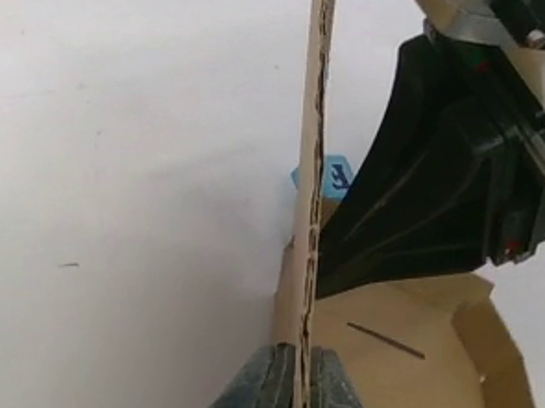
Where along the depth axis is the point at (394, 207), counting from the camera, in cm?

It's about 28.5 cm away.

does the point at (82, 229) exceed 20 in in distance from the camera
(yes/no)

No.

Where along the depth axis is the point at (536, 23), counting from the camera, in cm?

I'd estimate 19.7 cm.

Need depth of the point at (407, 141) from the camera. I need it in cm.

The depth is 27.4 cm.

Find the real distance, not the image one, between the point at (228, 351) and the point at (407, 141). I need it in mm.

They're about 123 mm apart.

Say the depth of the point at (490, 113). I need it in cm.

Roughly 24.0 cm.

